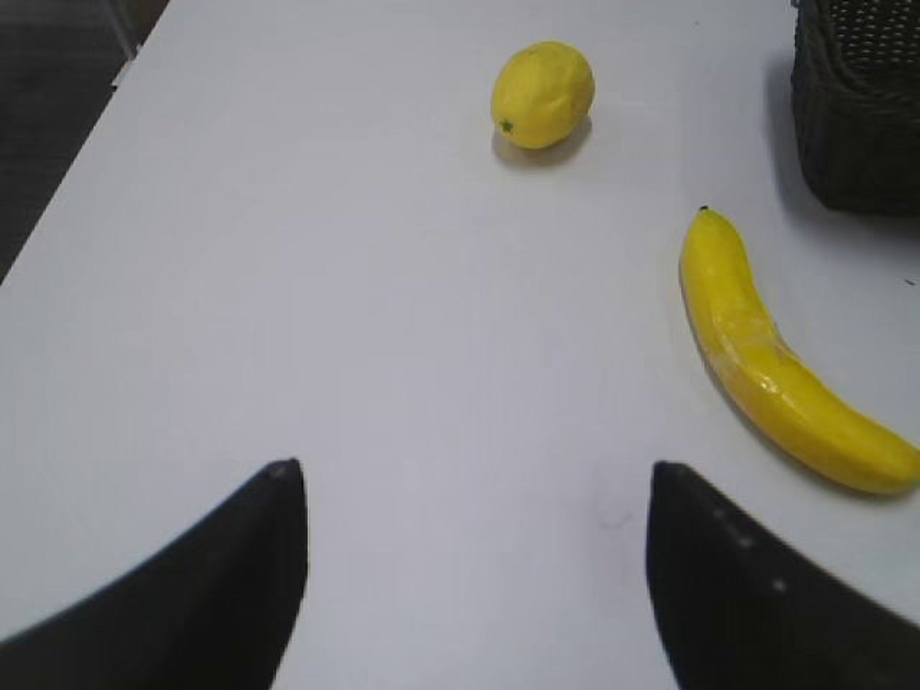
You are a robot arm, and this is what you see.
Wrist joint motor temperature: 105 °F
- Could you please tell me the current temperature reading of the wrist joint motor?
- The wrist joint motor temperature is 105 °F.
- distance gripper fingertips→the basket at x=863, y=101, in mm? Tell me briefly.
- Something like 389 mm.
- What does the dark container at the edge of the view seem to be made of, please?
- Black woven material or plastic
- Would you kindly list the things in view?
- A lemon, a banana, a dark basket, a white table and two gripper fingers
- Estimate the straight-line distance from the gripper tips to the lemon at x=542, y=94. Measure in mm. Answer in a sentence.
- The lemon at x=542, y=94 is 377 mm away.
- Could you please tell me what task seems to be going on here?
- The gripper seems to be about to pick up items from the table, perhaps to put them in a container.
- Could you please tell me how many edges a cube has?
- A cube has 12 edges.
